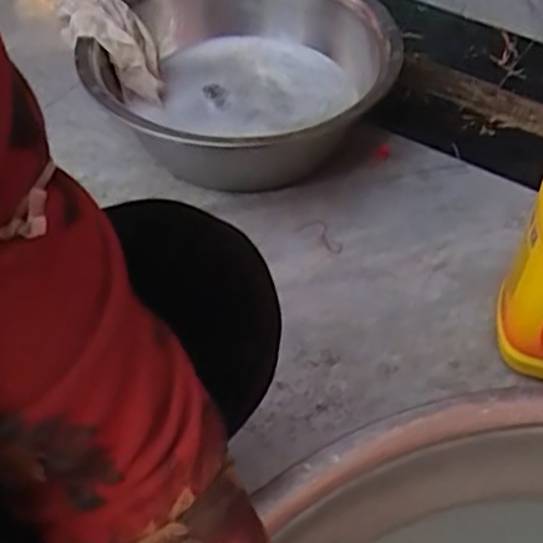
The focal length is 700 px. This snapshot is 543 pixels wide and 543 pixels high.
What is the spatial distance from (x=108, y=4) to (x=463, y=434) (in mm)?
732

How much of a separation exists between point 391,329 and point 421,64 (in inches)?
17.72

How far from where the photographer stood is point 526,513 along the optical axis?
558 millimetres

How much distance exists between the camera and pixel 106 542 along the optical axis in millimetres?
293

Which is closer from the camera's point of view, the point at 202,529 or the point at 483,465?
the point at 202,529

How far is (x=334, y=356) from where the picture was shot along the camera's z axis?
771mm

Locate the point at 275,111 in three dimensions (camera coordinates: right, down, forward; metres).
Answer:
(0.006, -0.219, 0.971)

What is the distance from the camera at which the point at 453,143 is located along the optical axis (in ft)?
3.158

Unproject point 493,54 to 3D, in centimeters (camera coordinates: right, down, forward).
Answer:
(32.4, -31.6, 102.0)

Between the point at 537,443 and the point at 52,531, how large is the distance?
0.367 meters

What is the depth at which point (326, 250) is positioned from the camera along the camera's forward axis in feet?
2.864

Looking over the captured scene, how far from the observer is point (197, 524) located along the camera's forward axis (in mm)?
295

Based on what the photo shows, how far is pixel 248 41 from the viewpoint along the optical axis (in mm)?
1038

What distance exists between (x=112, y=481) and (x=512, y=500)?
398mm

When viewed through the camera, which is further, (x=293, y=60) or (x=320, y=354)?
(x=293, y=60)

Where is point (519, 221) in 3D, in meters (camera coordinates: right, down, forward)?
(0.323, -0.066, 0.901)

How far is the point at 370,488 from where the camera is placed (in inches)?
19.49

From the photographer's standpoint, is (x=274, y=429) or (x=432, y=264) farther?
(x=432, y=264)

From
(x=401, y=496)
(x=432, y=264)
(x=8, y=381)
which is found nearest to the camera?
(x=8, y=381)

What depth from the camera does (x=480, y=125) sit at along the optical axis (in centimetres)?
101.9

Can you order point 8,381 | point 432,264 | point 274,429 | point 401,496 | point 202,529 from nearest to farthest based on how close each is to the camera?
1. point 8,381
2. point 202,529
3. point 401,496
4. point 274,429
5. point 432,264

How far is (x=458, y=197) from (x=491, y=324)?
0.704 feet

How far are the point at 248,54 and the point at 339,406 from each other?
562mm
